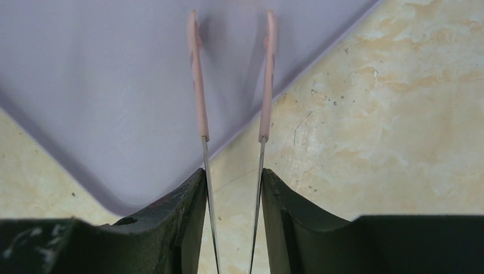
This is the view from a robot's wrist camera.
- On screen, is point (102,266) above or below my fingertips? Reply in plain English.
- In the photo, point (102,266) is below the fingertips.
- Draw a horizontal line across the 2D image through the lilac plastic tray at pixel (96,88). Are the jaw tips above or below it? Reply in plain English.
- In the 2D image, the jaw tips are below the lilac plastic tray at pixel (96,88).
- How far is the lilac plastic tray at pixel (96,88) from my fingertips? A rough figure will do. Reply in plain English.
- Straight-line range from the fingertips to the lilac plastic tray at pixel (96,88): 0.14 m.
